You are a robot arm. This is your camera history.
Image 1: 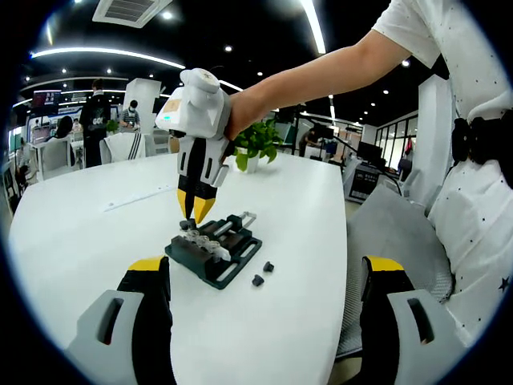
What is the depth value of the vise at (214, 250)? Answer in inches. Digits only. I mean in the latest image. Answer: 9.4
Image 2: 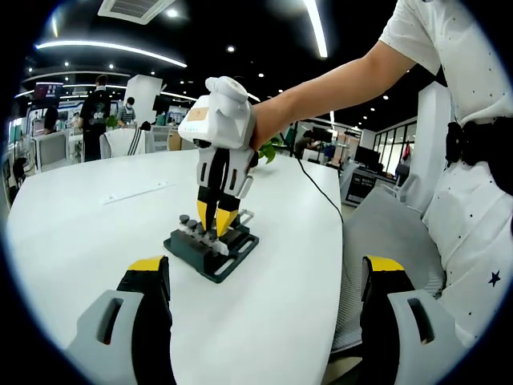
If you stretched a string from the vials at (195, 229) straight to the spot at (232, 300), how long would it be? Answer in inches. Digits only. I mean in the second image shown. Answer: 5.1
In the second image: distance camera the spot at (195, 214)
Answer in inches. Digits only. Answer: 15.9
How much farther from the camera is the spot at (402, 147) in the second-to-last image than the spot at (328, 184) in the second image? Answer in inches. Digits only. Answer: 95.9
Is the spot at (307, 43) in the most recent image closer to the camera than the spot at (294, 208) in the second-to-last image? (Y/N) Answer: N
